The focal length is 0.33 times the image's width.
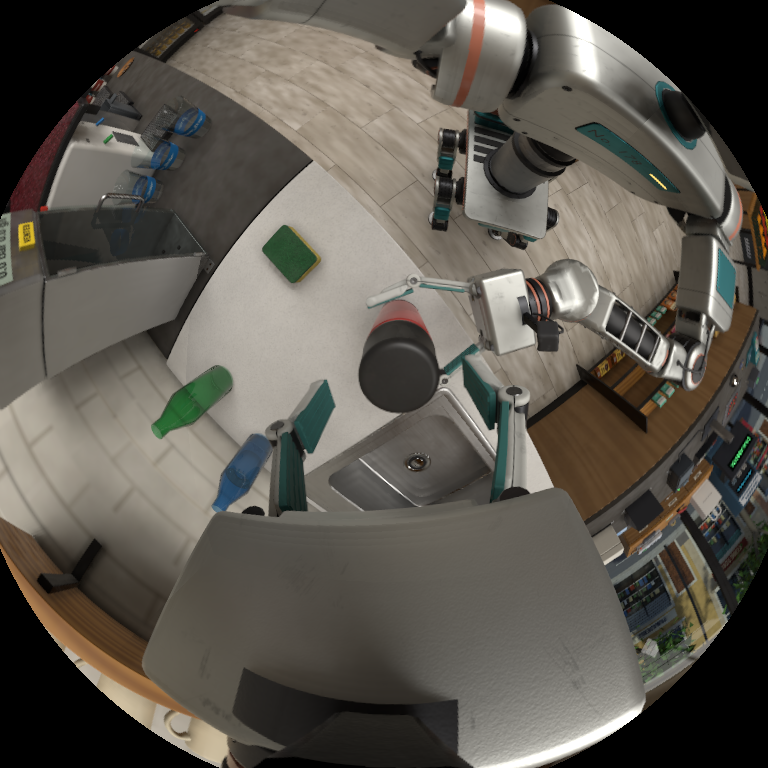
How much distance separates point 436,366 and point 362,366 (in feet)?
0.195

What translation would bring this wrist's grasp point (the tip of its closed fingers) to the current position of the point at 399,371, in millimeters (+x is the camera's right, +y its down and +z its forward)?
(4, -14, 27)

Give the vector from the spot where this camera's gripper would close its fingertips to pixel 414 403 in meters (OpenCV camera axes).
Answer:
(0.018, 0.012, 0.039)

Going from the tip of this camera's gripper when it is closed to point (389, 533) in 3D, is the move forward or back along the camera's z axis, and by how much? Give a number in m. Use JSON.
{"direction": "back", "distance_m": 0.127}

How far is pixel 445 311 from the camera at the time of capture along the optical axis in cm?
43.0

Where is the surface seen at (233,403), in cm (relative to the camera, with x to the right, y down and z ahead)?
(-37.1, 4.8, 54.4)

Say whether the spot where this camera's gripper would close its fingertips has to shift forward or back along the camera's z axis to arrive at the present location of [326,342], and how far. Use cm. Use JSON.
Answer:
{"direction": "forward", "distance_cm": 29.5}

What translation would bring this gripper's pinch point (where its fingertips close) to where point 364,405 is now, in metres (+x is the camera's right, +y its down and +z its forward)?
(-0.048, 0.040, 0.349)

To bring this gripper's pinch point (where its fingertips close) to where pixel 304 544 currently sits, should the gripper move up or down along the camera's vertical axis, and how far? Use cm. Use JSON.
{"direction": "down", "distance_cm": 3.1}

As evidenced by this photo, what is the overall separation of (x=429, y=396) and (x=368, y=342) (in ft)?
0.242

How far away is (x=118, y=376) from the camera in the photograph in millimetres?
361

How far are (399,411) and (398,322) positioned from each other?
86mm

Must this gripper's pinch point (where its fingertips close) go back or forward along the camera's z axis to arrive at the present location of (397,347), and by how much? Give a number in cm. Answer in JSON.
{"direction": "forward", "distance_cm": 1.9}

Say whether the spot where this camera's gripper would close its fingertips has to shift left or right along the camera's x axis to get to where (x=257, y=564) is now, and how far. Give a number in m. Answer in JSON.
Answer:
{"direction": "left", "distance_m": 0.036}

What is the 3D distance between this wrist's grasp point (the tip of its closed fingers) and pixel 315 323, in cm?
33.4

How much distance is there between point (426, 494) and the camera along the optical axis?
869mm

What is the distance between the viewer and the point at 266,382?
51.3cm

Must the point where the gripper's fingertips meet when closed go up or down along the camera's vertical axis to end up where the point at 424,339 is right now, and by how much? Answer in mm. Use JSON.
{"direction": "up", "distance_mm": 43}

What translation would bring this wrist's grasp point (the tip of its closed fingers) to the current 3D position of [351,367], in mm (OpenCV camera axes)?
(-71, -37, 315)

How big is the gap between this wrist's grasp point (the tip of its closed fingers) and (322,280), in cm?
33.3
